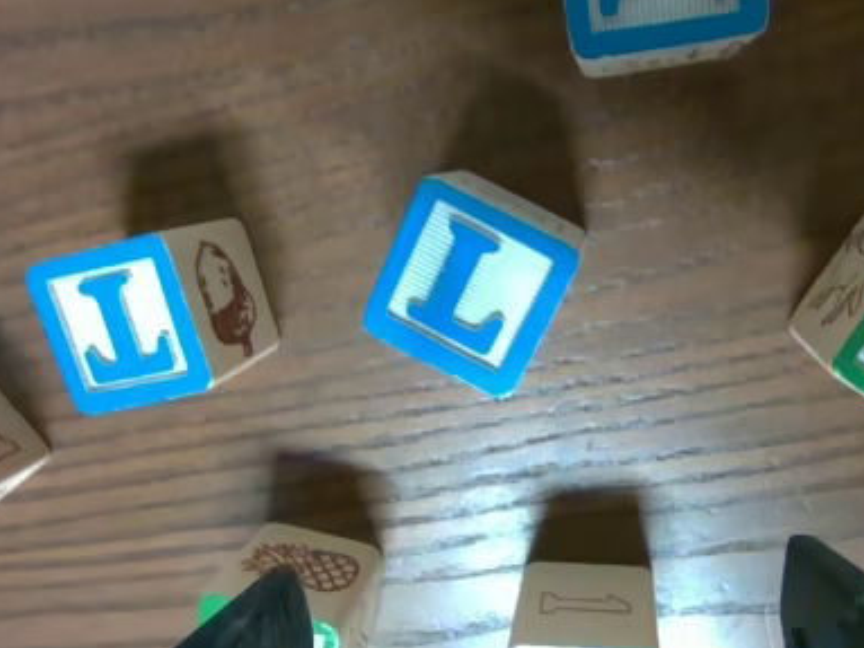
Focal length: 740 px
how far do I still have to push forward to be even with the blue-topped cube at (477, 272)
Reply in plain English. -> About 0.047 m.
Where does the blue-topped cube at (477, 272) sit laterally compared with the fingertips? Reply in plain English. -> About 0.008 m to the left, I think.
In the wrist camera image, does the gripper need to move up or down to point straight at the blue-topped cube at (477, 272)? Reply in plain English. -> Up.
